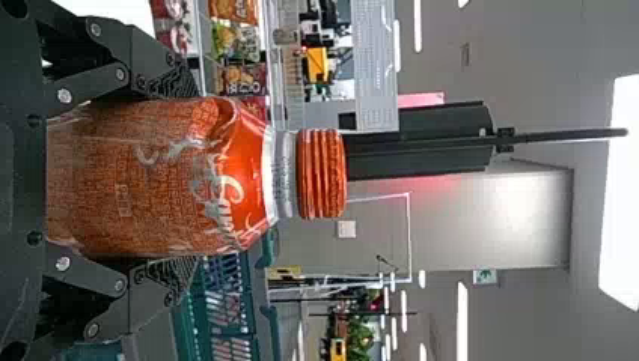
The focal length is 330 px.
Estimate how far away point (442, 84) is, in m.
4.952
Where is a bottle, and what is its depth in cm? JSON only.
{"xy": [177, 176], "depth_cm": 12.1}
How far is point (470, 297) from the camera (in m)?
4.205
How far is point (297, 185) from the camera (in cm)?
13.8
